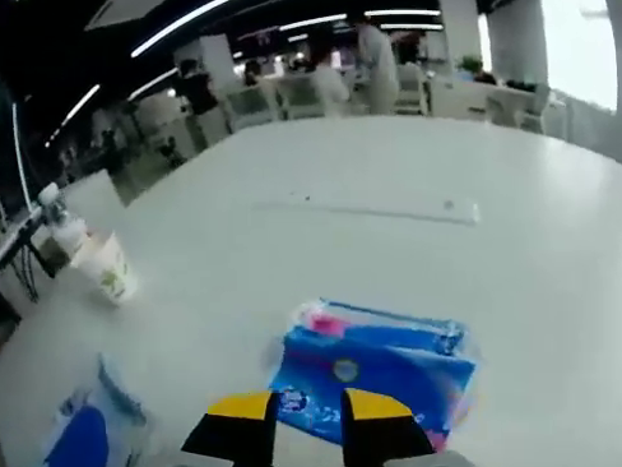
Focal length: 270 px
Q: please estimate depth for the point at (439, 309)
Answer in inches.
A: Its depth is about 8.2 in.
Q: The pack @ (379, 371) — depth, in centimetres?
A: That's 15.4 cm.
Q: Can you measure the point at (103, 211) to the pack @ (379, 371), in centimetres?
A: About 201.7 cm.
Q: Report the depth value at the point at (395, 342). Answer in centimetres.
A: 16.3 cm, roughly.
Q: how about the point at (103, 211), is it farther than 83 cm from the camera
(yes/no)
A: Yes.
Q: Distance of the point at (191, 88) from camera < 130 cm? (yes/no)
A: No.
